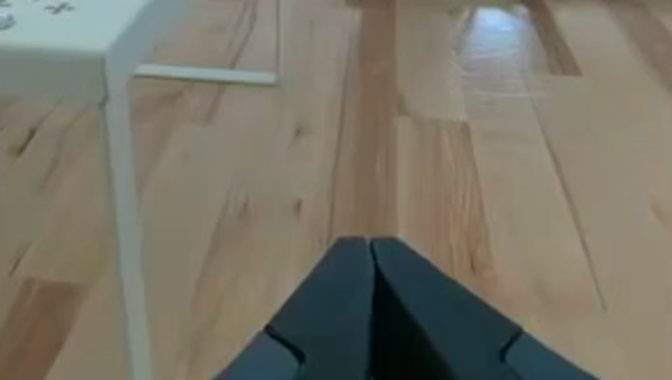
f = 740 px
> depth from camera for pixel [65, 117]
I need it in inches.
Its depth is about 17.7 in.
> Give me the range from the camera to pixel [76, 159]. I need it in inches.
Close to 16.1 in.
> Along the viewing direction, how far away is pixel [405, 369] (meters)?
The depth is 0.081 m.
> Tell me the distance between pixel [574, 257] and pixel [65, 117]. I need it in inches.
~12.0 in
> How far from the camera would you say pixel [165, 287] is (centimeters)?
I'd say 32.7 cm.
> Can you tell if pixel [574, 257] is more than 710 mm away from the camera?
no
